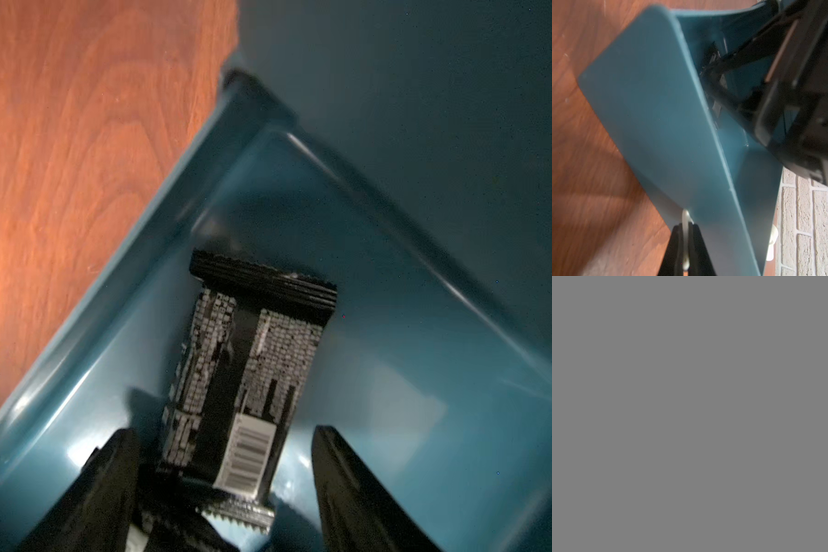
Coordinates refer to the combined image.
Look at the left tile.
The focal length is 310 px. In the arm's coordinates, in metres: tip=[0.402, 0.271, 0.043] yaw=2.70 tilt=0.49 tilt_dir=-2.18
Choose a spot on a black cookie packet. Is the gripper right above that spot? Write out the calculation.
Black cookie packet: at (250, 363)
Spot straight below the gripper: (229, 430)
Offset right in the image ≈ 0.007 m
Offset up in the image ≈ 0.021 m
Image right, in the arm's axes = (cos(yaw), sin(yaw)) = (cos(2.70), sin(2.70)) = (-0.904, 0.427)
Image up, in the arm's axes = (-sin(yaw), cos(yaw)) = (-0.427, -0.904)
Move = offset right × image right + offset up × image up = 0.007 × (-0.904, 0.427) + 0.021 × (-0.427, -0.904) = (-0.015, -0.016) m
Target = tip + move = (0.402, 0.271) + (-0.015, -0.016) = (0.387, 0.255) m
Length of the move = √((-0.015)² + (-0.016)²) = 0.022 m
Lined up (within 0.02 m)? 0.022 ≥ 0.02, so no
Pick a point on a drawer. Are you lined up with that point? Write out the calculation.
Drawer: at (397, 335)
Spot straight below the gripper: (229, 430)
Offset right in the image ≈ 0.070 m
Offset up in the image ≈ 0.028 m
Image right, in the arm's axes = (cos(yaw), sin(yaw)) = (cos(2.70), sin(2.70)) = (-0.904, 0.427)
Image up, in the arm's axes = (-sin(yaw), cos(yaw)) = (-0.427, -0.904)
Move = offset right × image right + offset up × image up = 0.070 × (-0.904, 0.427) + 0.028 × (-0.427, -0.904) = (-0.075, 0.005) m
Target = tip + move = (0.402, 0.271) + (-0.075, 0.005) = (0.327, 0.276) m
Length of the move = √((-0.075)² + 0.005²) = 0.075 m
Lined up (within 0.02 m)? 0.075 ≥ 0.02, so no
